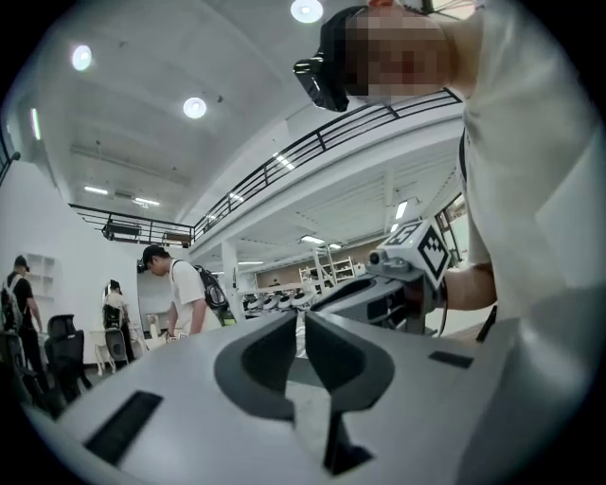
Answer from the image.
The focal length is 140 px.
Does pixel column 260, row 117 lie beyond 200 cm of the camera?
yes

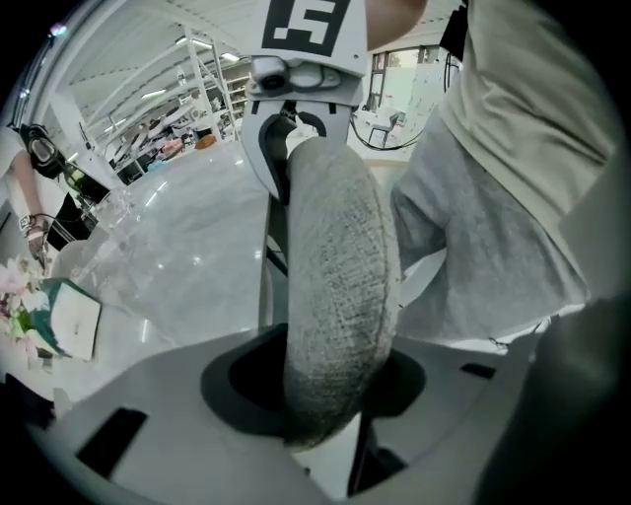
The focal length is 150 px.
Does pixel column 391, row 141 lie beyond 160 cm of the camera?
yes

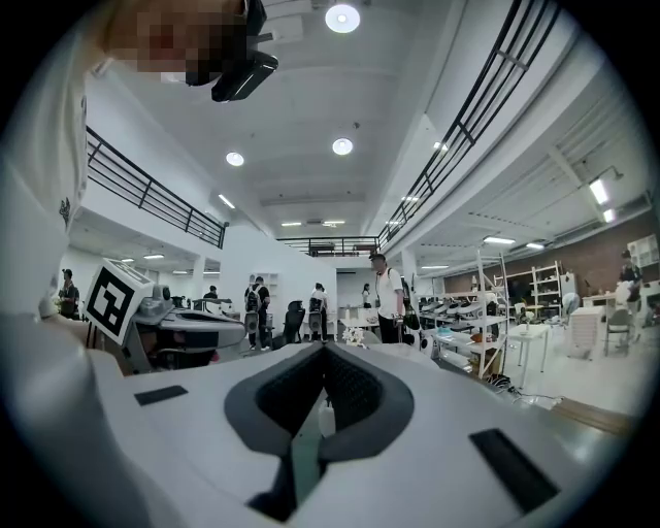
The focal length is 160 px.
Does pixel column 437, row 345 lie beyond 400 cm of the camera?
no

